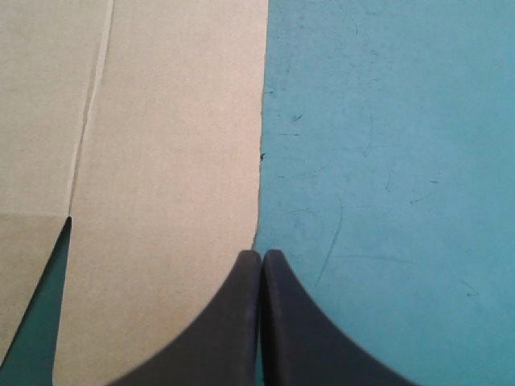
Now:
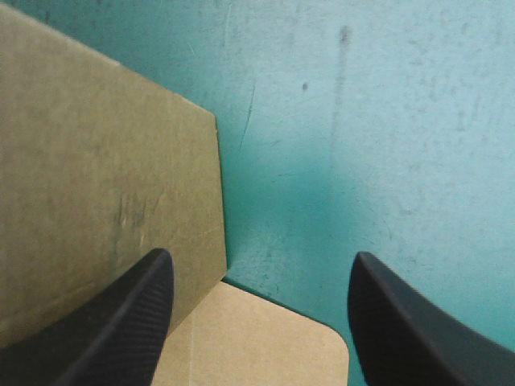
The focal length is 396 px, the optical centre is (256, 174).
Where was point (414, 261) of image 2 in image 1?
[377, 52]
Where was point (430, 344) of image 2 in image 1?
on the gripper
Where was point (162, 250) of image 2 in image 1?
on the gripper
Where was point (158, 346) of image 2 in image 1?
on the gripper
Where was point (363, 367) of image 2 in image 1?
on the gripper
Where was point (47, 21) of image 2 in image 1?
out of view
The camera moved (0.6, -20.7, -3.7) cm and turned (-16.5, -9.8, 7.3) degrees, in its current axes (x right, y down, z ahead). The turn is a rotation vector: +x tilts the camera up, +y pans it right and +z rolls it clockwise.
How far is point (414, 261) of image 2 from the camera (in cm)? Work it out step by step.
Match in image 1: (377, 52)
Lens distortion: small
Corrected for the turn = (377, 52) rotated by (16.5, 9.8, -7.3) degrees = (454, -129)
Parallax in y = -129 − 261 = -390 px
Pixels from centre = -129 − 174 = -303 px
Depth = (focal length × move down − pixels from centre × move ahead) / parallax = (396 × (-20.7) − (-303) × (-3.7)) / (-390) = (-8197.2 − 1121.1) / (-390) = -9318.3 / (-390) = 23.9 cm
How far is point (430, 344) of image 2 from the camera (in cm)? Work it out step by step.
Match in image 1: it moves with the camera, so can't triangulate
Depth by eye ≈ 7.3 cm
